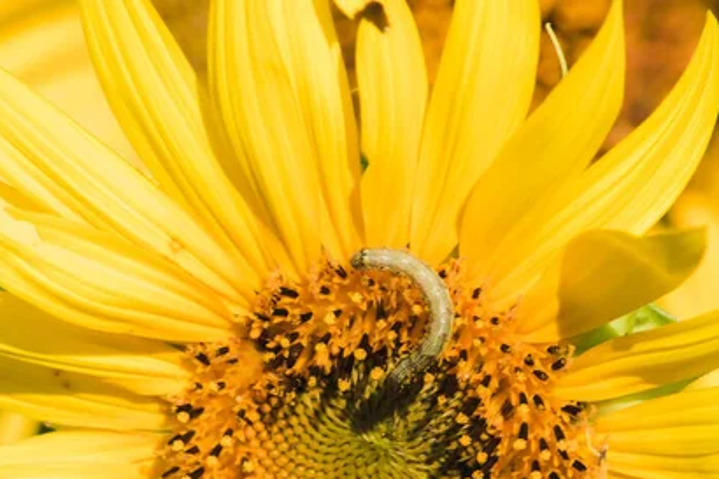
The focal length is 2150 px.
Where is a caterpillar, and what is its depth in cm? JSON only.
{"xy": [432, 302], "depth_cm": 34.1}
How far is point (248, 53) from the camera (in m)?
0.336
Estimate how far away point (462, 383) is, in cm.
35.9
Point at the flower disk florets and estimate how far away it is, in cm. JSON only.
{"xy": [381, 469], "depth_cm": 37.7}
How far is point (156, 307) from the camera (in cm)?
35.6
